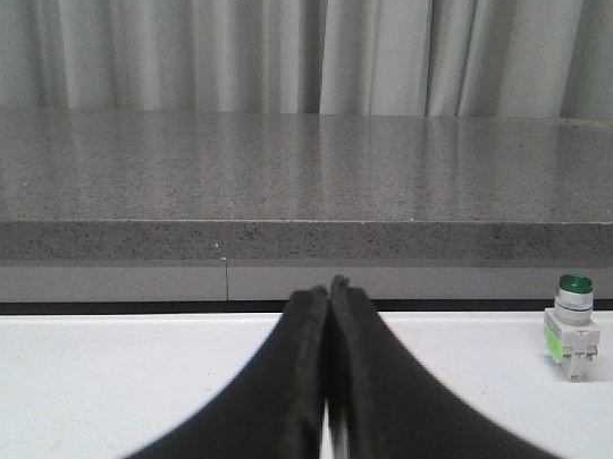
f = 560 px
Which sits further from the lens, the spot at (368,119) or the spot at (498,255)?
The spot at (368,119)
The spot at (611,272) — depth, in inches?
21.2 in
Please report the distance between the lens and the spot at (543,20). [inches]
43.2 in
Is the spot at (402,354) nearer to the camera than the spot at (87,59), or the other way round?
The spot at (402,354)
Distance of the spot at (254,30) from the lens, in inches?
42.9 in
